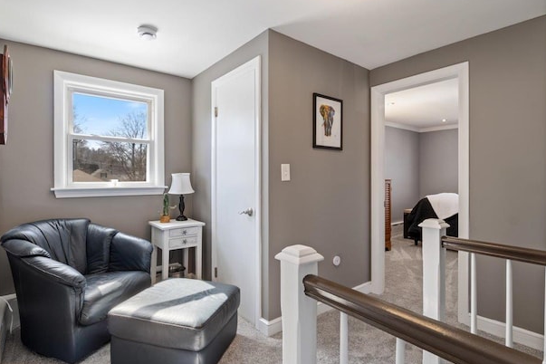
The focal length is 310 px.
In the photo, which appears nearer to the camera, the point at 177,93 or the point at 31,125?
the point at 31,125

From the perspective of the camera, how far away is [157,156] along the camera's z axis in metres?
3.25

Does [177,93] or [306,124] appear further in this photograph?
[177,93]

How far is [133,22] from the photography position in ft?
7.30

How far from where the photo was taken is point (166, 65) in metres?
3.08

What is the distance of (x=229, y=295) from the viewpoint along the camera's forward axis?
82.4 inches

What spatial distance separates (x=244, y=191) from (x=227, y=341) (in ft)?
3.74

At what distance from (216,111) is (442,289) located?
7.62ft

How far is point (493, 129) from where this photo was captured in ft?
7.98

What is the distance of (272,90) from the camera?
2369 millimetres

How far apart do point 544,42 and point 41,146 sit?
395 cm

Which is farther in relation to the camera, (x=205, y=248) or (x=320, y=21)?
(x=205, y=248)

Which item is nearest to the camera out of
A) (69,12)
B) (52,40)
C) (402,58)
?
(69,12)

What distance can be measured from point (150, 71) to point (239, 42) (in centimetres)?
118

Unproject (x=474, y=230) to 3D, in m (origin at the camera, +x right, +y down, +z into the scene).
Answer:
(1.61, 0.39, 2.53)

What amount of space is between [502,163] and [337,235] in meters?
1.41

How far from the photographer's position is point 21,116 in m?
2.53

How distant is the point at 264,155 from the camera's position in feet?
7.85

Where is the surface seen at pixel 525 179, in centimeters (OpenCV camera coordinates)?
(182, -2, 228)

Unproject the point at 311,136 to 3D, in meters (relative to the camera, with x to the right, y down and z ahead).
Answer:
(0.32, -0.39, 2.66)

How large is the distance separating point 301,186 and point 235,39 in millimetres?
1318

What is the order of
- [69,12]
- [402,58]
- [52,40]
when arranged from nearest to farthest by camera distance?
[69,12] → [52,40] → [402,58]

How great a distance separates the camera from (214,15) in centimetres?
215
